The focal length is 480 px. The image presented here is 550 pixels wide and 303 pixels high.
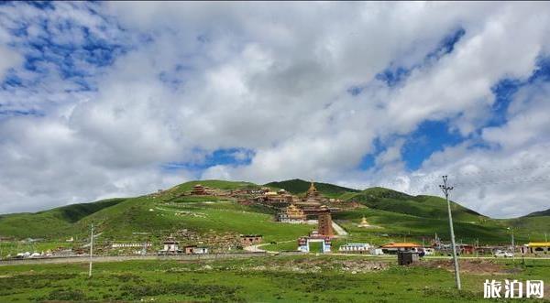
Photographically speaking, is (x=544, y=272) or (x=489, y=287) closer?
(x=489, y=287)

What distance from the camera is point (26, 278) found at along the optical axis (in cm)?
7581

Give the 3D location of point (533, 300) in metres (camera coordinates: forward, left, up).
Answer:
(43.72, -23.36, -13.48)

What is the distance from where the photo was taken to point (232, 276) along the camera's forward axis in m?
73.0

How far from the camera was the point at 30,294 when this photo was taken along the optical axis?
184 feet

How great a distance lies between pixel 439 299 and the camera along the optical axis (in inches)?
1827

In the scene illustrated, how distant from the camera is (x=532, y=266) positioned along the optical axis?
240 ft

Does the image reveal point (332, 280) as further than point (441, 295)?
Yes

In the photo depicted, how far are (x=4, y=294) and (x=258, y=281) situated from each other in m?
31.1

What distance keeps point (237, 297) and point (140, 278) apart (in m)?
26.5

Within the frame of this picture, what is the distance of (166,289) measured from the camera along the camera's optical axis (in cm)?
5681

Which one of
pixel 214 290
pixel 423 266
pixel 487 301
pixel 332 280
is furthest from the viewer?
pixel 423 266

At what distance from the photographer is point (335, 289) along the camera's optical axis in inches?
2210

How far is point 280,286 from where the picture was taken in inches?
2367

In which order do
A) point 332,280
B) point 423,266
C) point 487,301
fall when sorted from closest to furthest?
point 487,301, point 332,280, point 423,266

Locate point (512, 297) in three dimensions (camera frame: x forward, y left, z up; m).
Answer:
(45.78, -22.47, -13.86)

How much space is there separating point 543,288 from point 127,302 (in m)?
42.1

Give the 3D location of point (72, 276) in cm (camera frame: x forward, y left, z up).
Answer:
(7625, 3181, -1976)

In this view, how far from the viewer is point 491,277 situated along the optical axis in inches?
2504

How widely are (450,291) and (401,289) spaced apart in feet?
18.7

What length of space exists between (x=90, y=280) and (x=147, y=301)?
27156mm

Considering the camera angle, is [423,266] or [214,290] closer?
[214,290]

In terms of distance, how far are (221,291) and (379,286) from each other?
1914 cm
